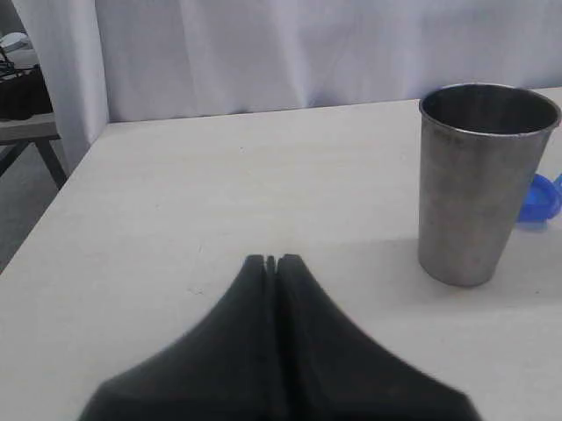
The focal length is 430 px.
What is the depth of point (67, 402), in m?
0.29
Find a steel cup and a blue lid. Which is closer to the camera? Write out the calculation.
Steel cup: at (479, 180), depth ≈ 28.7 cm
Blue lid: at (540, 198), depth ≈ 42.4 cm
Compare the depths: 28.7 < 42.4
Closer: steel cup
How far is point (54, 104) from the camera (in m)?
0.63
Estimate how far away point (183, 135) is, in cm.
62.9
